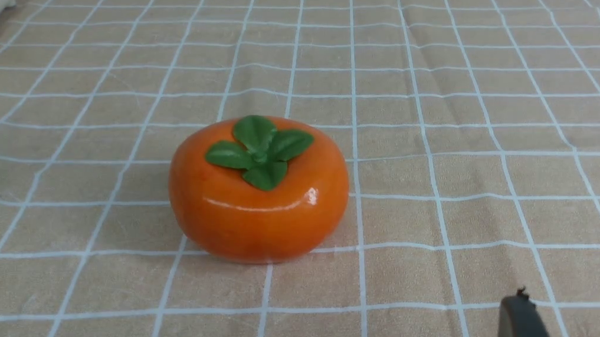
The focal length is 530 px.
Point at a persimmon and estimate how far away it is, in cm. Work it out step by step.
Location: (256, 196)
Opposite edges: (169, 185), (348, 194)
Apparent size = √((348 − 169)² + (194 − 185)²) = 179 px
True size ≈ 8.7 cm
Depth = focal length × true size / apparent size = 530 × 8.7 / 179 = 25.8 cm
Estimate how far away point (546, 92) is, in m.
0.420
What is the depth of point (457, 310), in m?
0.267
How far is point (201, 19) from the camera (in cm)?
50.4
